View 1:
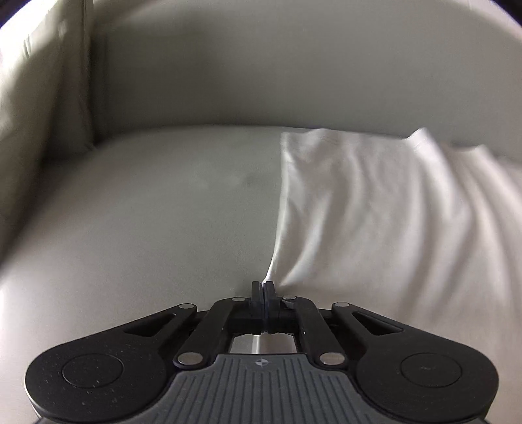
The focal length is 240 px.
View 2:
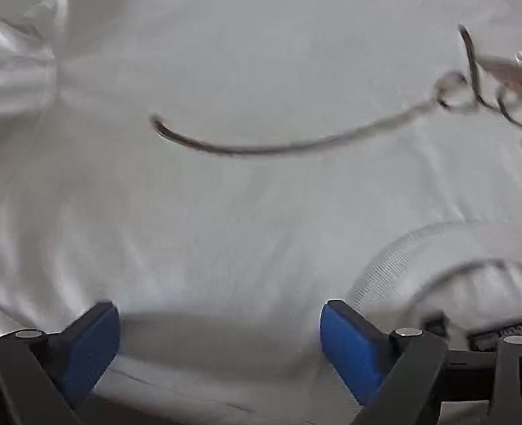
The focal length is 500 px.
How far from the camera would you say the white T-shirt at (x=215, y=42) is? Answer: around 10.6 inches
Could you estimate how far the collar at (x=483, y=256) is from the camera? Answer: around 7.9 inches
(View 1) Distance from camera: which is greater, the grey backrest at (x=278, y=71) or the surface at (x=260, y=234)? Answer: the grey backrest at (x=278, y=71)
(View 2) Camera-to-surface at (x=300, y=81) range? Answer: around 10.1 inches
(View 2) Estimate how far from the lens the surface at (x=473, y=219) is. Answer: around 8.4 inches
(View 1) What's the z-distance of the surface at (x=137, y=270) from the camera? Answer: around 6.8 inches
